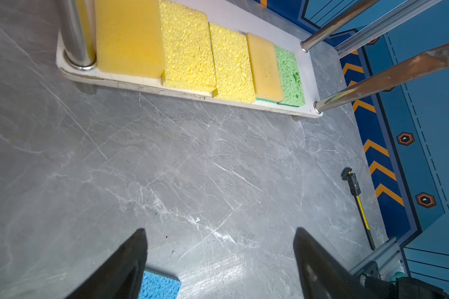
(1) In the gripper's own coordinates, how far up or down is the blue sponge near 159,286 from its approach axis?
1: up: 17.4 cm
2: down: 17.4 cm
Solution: 2
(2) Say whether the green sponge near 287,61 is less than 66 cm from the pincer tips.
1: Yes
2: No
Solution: 1
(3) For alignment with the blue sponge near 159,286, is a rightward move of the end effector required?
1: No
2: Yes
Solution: 1
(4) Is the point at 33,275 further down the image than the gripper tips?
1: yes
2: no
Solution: 1
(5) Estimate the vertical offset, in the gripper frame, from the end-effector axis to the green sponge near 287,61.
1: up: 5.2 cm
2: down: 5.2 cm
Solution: 1
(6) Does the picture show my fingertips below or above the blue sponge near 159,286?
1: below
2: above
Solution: 2
